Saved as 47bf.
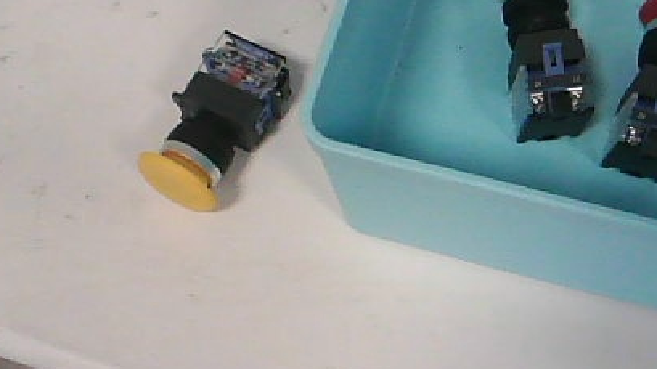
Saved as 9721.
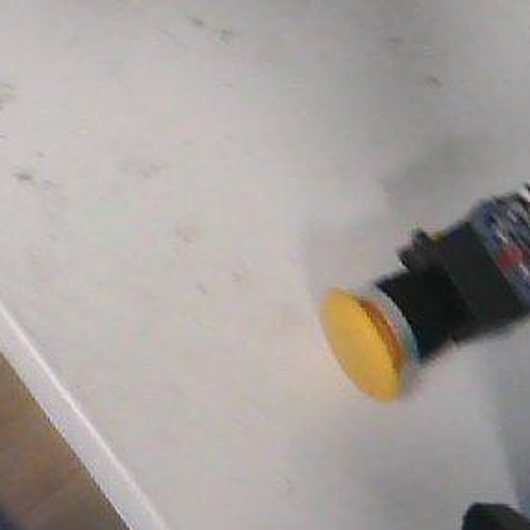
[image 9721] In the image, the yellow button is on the right.
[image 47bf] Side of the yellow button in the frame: left.
